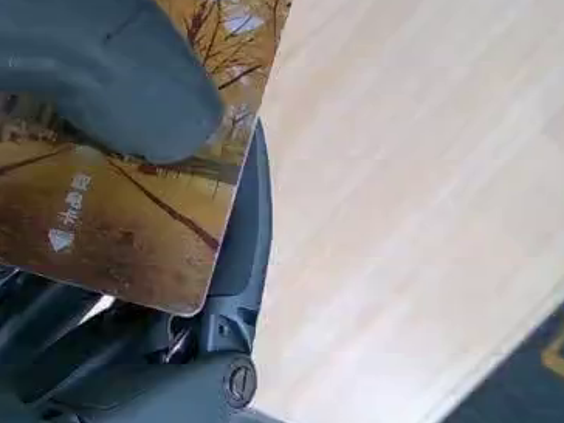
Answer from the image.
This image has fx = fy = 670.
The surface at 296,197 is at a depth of 34 centimetres.
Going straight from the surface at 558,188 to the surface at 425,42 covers 15 centimetres.
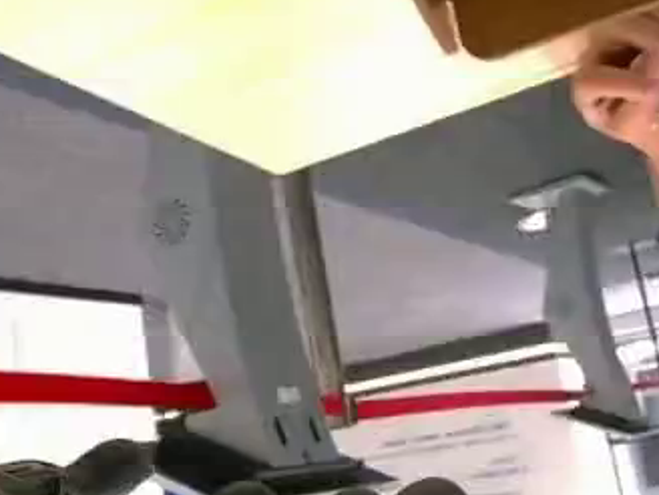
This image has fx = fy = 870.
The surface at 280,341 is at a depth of 158 centimetres.
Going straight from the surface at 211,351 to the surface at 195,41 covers 107 centimetres.
